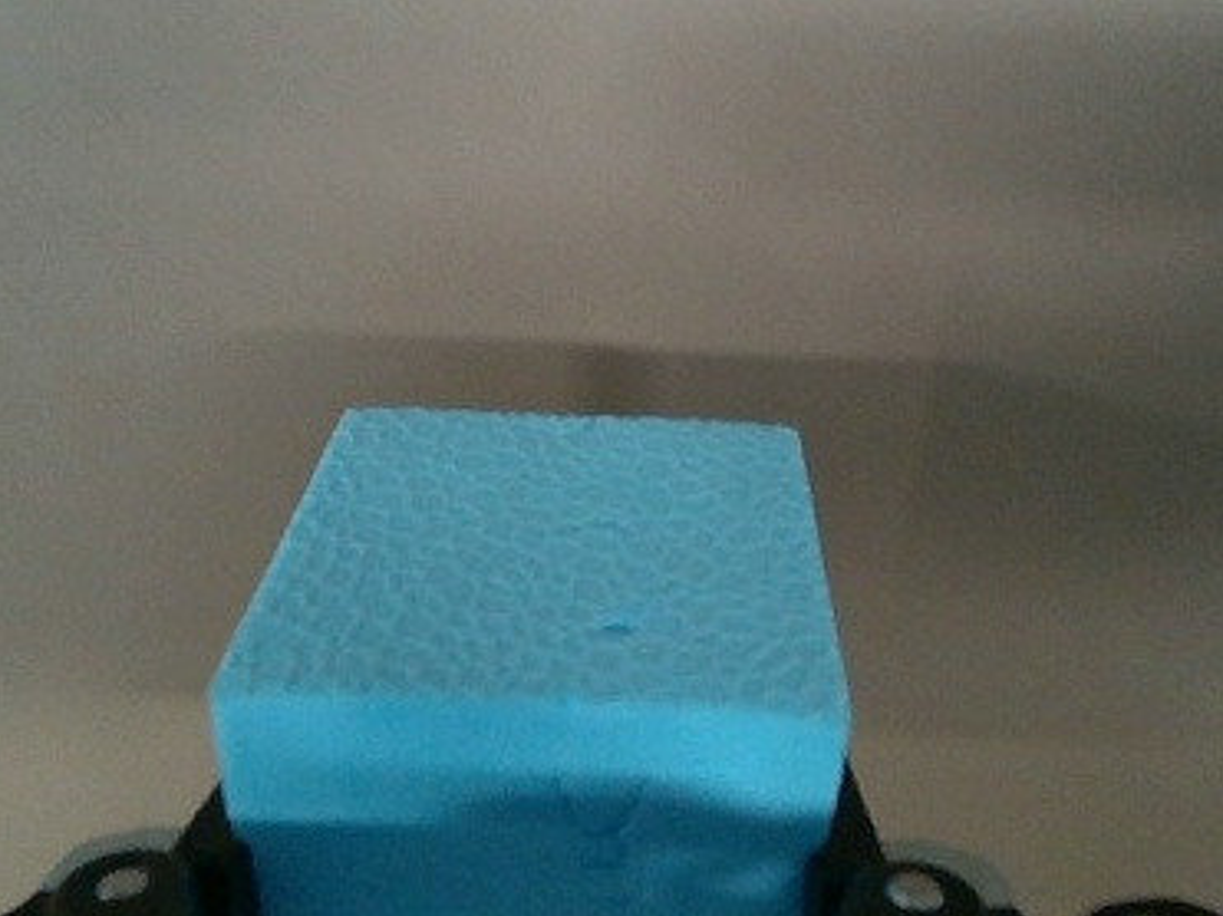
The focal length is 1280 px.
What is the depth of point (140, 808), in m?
0.254
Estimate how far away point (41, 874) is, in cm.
26.0
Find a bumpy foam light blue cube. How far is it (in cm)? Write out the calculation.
Location: (529, 700)
Edge pixels: (219, 757), (842, 757)
Size in pixels = 842 - 219 = 623 px
True size: about 5.7 cm
Distance from the camera = focal length * true size / size in pixels = 1280 * 5.7 / 623 = 11.7 cm
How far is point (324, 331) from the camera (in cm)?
21.8
